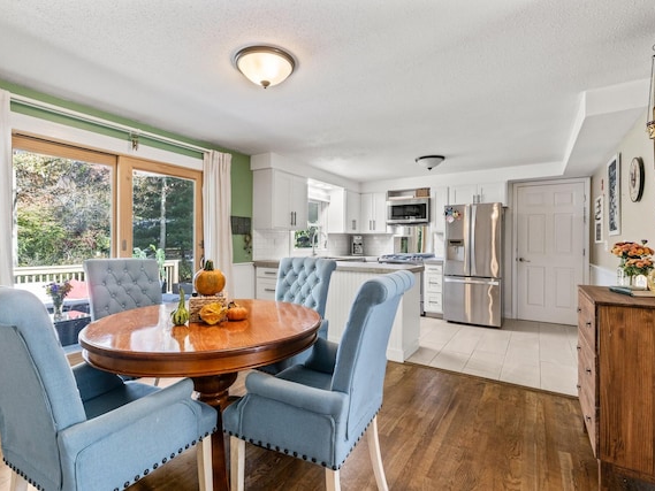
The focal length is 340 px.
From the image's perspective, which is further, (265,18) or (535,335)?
(535,335)

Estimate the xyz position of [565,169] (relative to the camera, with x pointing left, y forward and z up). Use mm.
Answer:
(-2948, 4434, 944)

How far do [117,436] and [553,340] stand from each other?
179 inches

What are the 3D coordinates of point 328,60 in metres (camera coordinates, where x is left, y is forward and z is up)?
(0.00, 2.06, 1.10)

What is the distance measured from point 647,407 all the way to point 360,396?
126 centimetres

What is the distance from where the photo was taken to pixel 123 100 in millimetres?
2611

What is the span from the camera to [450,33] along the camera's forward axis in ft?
6.01

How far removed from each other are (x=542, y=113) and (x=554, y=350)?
2448mm

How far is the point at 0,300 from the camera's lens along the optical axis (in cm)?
84

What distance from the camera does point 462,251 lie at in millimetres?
5062

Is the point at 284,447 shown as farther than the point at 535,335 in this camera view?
No

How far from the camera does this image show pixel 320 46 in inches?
75.0

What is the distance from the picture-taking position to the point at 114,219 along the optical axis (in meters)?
3.02

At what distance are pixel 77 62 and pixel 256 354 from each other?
82.5 inches

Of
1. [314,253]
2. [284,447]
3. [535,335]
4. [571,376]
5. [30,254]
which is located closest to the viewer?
[284,447]

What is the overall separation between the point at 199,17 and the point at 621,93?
275 centimetres

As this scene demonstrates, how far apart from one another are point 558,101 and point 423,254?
324 cm

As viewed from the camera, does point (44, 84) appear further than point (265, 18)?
Yes

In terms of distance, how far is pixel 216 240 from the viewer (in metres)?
3.71

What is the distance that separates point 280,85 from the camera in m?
2.39

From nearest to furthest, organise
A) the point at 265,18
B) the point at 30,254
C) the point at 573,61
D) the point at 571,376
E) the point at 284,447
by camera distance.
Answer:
the point at 284,447 < the point at 265,18 < the point at 573,61 < the point at 30,254 < the point at 571,376

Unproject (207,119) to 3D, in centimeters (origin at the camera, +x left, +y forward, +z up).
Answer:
(108, 304, 113)

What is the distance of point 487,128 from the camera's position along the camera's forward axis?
337 cm
